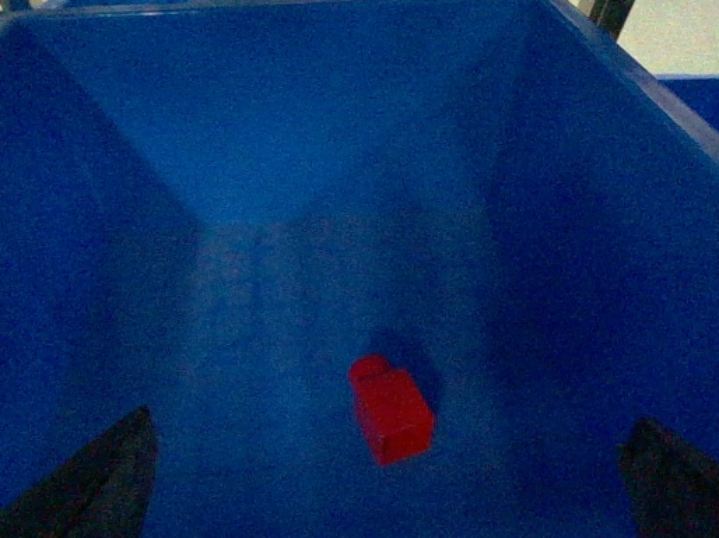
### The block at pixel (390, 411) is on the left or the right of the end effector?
Right, as far as I can tell.

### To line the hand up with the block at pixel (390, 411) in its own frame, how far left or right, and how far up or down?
It's 1.6 centimetres to the right and 13.1 centimetres down in the gripper's frame.

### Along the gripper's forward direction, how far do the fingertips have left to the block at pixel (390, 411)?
Around 15.5 centimetres to go.

